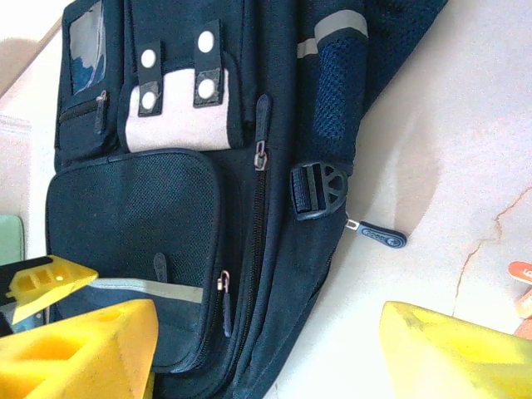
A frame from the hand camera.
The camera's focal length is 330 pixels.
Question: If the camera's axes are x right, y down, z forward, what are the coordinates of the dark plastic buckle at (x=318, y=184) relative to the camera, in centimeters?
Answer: (3.1, -0.8, 18.8)

